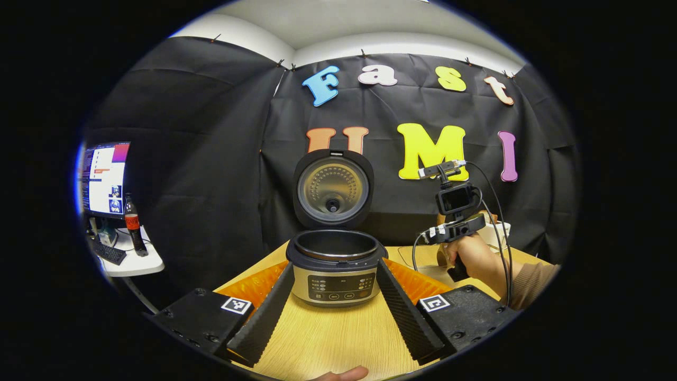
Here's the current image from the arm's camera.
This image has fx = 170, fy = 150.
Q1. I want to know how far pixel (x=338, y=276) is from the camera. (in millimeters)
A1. 239 millimeters from the camera.

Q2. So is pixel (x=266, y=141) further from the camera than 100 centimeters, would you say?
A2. No.

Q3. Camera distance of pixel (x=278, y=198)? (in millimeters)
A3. It's roughly 835 millimeters from the lens.

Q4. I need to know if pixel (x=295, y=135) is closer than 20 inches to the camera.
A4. No.

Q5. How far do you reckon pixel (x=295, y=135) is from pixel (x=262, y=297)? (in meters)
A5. It's about 0.879 meters.

